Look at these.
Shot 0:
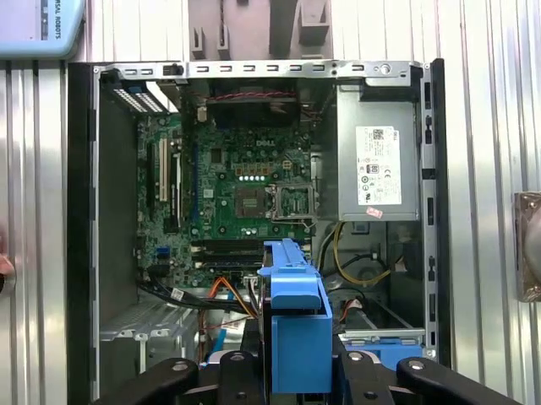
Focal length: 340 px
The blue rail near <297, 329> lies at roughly 0.115 m from the camera.
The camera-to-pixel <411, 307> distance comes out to 0.363 m.
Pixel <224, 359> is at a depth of 0.112 m.
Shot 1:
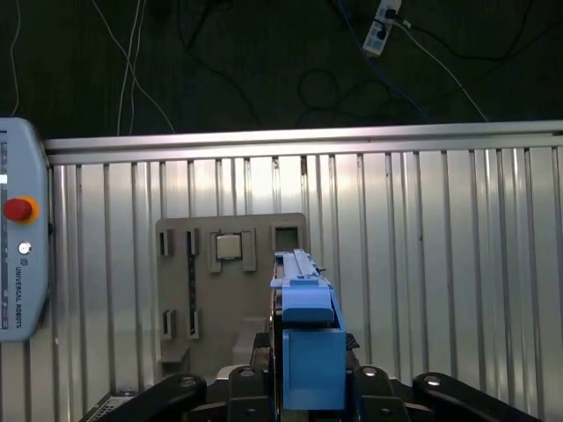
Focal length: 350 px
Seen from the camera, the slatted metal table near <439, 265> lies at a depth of 0.492 m.
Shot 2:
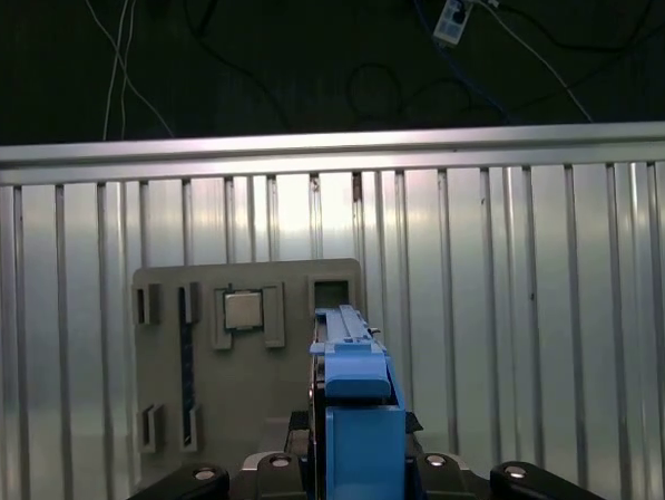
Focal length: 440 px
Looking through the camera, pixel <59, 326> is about 0.404 m away.
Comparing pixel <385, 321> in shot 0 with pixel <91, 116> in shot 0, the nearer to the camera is pixel <91, 116> in shot 0.
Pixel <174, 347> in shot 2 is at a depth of 0.395 m.
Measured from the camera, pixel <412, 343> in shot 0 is 0.317 m away.
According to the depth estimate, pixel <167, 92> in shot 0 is 0.374 m from the camera.
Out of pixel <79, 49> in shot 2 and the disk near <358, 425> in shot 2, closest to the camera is the disk near <358, 425> in shot 2.
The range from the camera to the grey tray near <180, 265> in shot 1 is 0.480 m.
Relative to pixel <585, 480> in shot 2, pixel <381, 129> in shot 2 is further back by 0.856 m.
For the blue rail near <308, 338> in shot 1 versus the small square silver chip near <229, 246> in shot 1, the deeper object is the small square silver chip.
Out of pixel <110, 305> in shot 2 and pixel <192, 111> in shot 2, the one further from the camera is pixel <192, 111> in shot 2.
